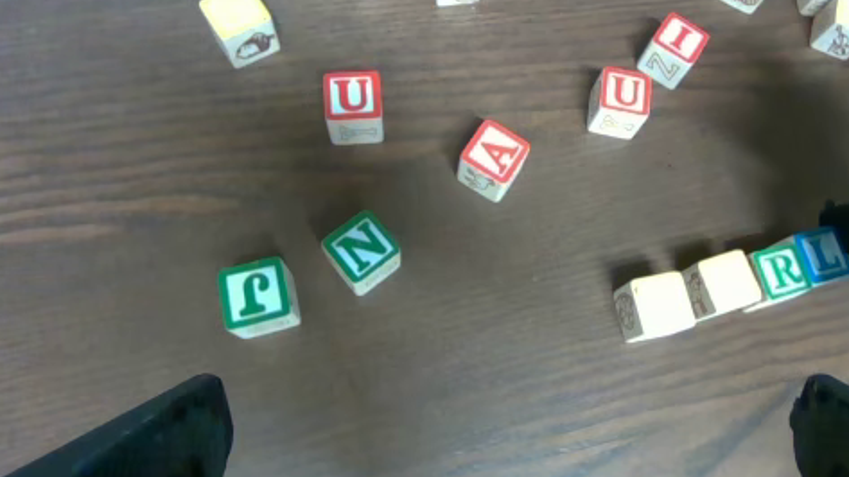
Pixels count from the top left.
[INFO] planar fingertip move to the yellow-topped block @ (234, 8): Left 15.2cm, then up 2.8cm
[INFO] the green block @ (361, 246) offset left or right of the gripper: Left 7.1cm
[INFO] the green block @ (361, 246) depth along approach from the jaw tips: 18.0cm
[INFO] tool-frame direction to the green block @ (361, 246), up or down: Down
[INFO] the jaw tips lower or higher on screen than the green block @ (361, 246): Lower
